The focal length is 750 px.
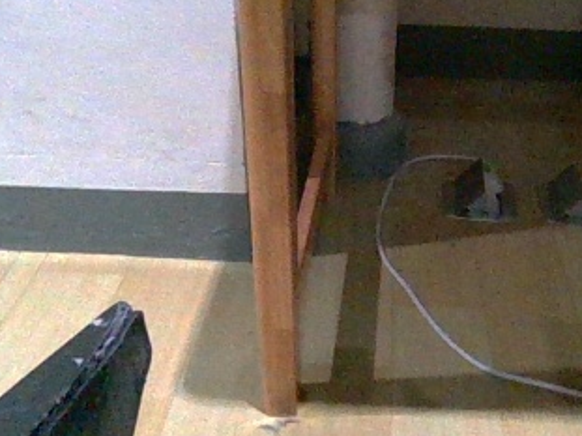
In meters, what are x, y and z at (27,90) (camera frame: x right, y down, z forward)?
(-0.350, -0.172, 1.043)

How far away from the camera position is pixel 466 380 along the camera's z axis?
820 mm

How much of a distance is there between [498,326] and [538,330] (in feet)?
0.155

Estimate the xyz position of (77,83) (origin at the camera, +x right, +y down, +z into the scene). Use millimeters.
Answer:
(-281, -180, 1028)

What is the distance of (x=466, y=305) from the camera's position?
915 millimetres

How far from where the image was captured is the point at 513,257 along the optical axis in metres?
0.980

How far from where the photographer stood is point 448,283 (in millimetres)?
948

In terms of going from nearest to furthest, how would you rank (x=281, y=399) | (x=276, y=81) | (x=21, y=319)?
(x=276, y=81)
(x=281, y=399)
(x=21, y=319)

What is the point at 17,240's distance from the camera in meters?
1.129

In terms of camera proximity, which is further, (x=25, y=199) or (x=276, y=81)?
(x=25, y=199)

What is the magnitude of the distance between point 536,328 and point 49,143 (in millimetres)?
706

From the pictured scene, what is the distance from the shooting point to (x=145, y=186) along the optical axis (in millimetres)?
1110

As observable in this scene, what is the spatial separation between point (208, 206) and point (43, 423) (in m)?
1.000

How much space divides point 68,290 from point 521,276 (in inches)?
23.19

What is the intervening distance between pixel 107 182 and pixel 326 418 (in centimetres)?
51.2

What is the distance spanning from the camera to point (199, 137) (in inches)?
41.69

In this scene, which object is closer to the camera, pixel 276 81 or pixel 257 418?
pixel 276 81

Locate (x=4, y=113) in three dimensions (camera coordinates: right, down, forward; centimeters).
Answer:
(-38.7, -14.5, 107.0)

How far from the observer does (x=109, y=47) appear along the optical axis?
0.989 m

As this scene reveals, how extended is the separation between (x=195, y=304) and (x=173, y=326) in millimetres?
45

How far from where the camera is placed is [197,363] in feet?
2.860

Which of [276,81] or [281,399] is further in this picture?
[281,399]

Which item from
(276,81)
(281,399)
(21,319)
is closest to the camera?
(276,81)
